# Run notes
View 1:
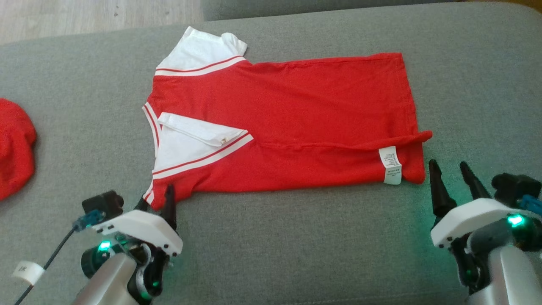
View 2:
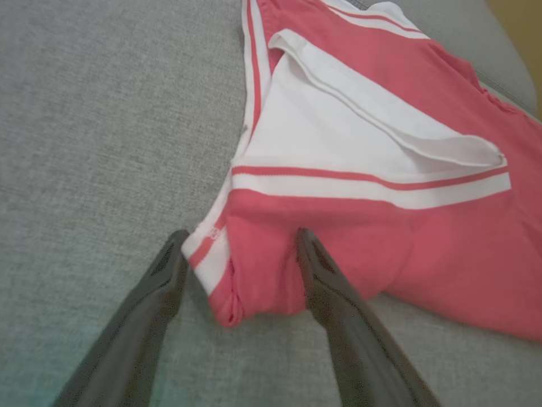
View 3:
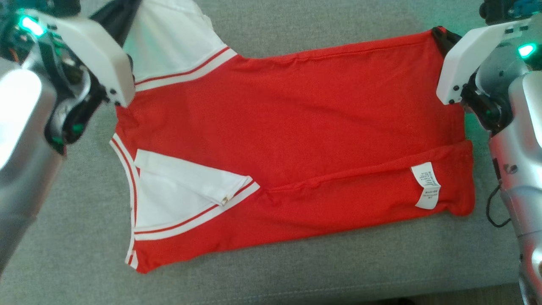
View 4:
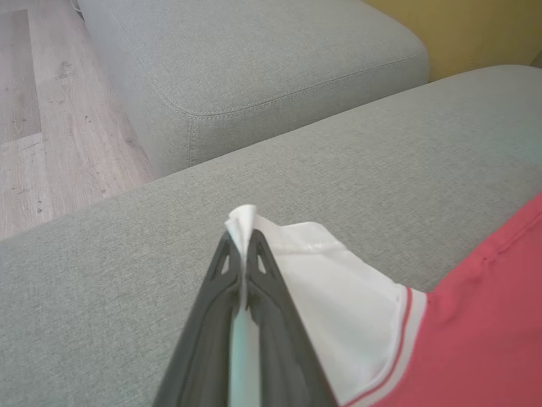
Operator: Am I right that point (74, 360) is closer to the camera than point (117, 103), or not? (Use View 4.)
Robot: Yes.
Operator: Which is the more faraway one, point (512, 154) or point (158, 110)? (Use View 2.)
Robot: Point (512, 154).
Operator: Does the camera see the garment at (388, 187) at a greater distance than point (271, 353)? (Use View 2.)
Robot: Yes.
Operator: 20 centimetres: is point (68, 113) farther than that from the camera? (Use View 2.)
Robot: No.
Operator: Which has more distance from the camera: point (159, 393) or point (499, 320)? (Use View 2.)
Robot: Point (499, 320).
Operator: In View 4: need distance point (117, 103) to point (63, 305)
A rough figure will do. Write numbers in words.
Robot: Ninety-four centimetres.
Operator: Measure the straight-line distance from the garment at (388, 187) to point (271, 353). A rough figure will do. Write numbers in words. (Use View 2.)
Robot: Nine centimetres.
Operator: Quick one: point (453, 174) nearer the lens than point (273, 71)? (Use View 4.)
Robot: Yes.
